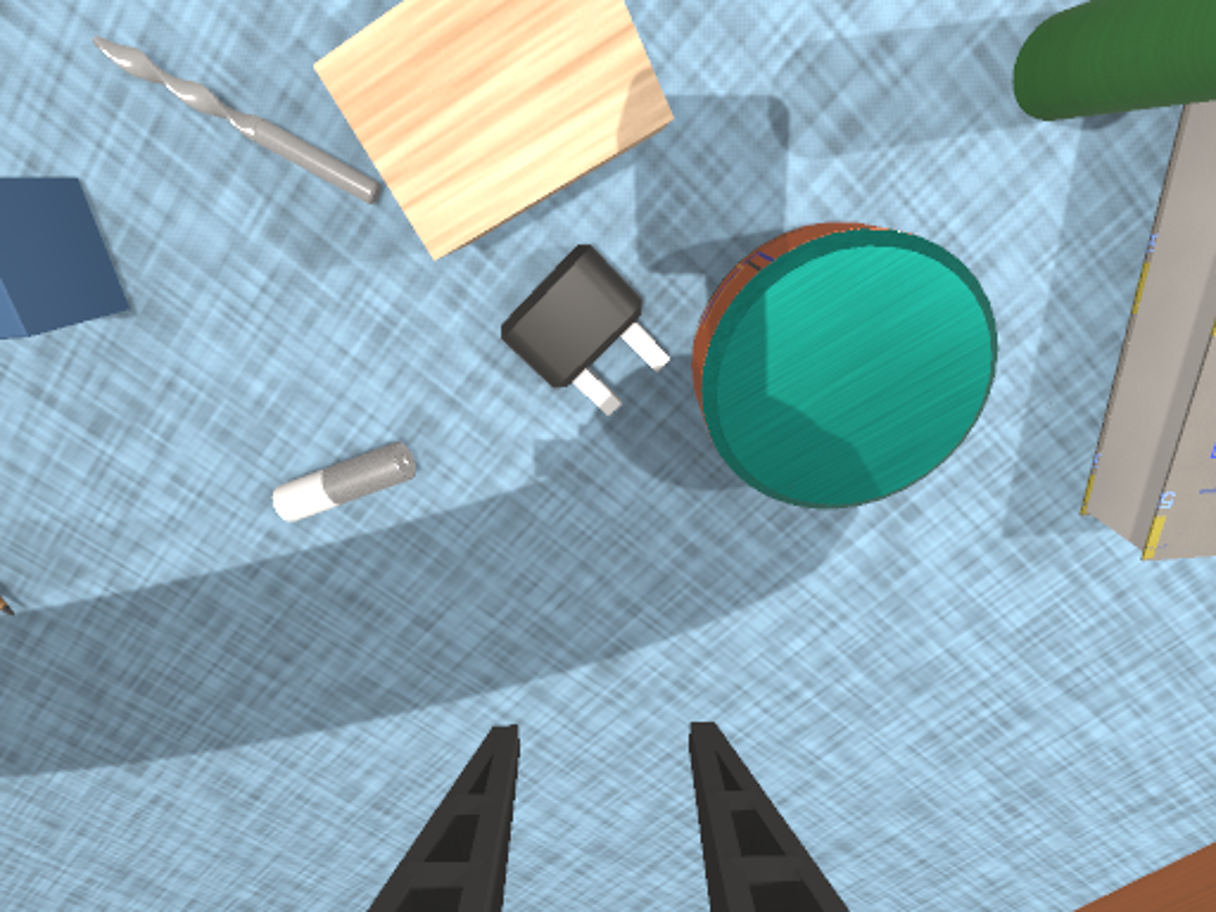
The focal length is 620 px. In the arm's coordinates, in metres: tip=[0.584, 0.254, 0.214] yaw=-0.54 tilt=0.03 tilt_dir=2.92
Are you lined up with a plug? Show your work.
Plug: pixel (580, 326)
Spot straight below the gripper: (611, 412)
Gap right in the image ≈ -0.009 m
Gap up in the image ≈ 0.034 m
Image right, in the arm's axes = (cos(yaw), sin(yaw)) = (cos(-0.54), sin(-0.54)) = (0.858, -0.514)
Image up, in the arm's axes = (-sin(yaw), cos(yaw)) = (0.514, 0.858)
Move = gap right × image right + gap up × image up = -0.009 × (0.858, -0.514) + 0.034 × (0.514, 0.858) = (0.010, 0.034) m
Goal = tip + move = (0.584, 0.254) + (0.010, 0.034) = (0.594, 0.288) m
Distance to move = √(0.010² + 0.034²) = 0.035 m
Lined up (within 0.02 m)? 0.035 ≥ 0.02, so no
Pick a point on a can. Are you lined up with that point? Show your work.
Can: pixel (844, 362)
Spot straight below the gripper: (611, 412)
Gap right in the image ≈ 0.066 m
Gap up in the image ≈ 0.028 m
Image right, in the arm's axes = (cos(yaw), sin(yaw)) = (cos(-0.54), sin(-0.54)) = (0.858, -0.514)
Image up, in the arm's axes = (-sin(yaw), cos(yaw)) = (0.514, 0.858)
Move = gap right × image right + gap up × image up = 0.066 × (0.858, -0.514) + 0.028 × (0.514, 0.858) = (0.071, -0.010) m
Goal = tip + move = (0.584, 0.254) + (0.071, -0.010) = (0.655, 0.244) m
Distance to move = √(0.071² + (-0.010)²) = 0.072 m
Lined up (within 0.02 m)? 0.072 ≥ 0.02, so no
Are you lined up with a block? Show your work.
Block: pixel (492, 105)
Spot straight below the gripper: (611, 412)
Gap right in the image ≈ -0.027 m
Gap up in the image ≈ 0.091 m
Image right, in the arm's axes = (cos(yaw), sin(yaw)) = (cos(-0.54), sin(-0.54)) = (0.858, -0.514)
Image up, in the arm's axes = (-sin(yaw), cos(yaw)) = (0.514, 0.858)
Move = gap right × image right + gap up × image up = -0.027 × (0.858, -0.514) + 0.091 × (0.514, 0.858) = (0.024, 0.092) m
Goal = tip + move = (0.584, 0.254) + (0.024, 0.092) = (0.608, 0.346) m
Distance to move = √(0.024² + 0.092²) = 0.095 m
Lined up (within 0.02 m)? 0.095 ≥ 0.02, so no
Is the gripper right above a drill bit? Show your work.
Drill bit: pixel (245, 122)
Spot straight below the gripper: (611, 412)
Gap right in the image ≈ -0.105 m
Gap up in the image ≈ 0.090 m
Image right, in the arm's axes = (cos(yaw), sin(yaw)) = (cos(-0.54), sin(-0.54)) = (0.858, -0.514)
Image up, in the arm's axes = (-sin(yaw), cos(yaw)) = (0.514, 0.858)
Move = gap right × image right + gap up × image up = -0.105 × (0.858, -0.514) + 0.090 × (0.514, 0.858) = (-0.044, 0.131) m
Goal = tip + move = (0.584, 0.254) + (-0.044, 0.131) = (0.540, 0.385) m
Distance to move = √((-0.044)² + 0.131²) = 0.138 m
Lined up (within 0.02 m)? 0.138 ≥ 0.02, so no
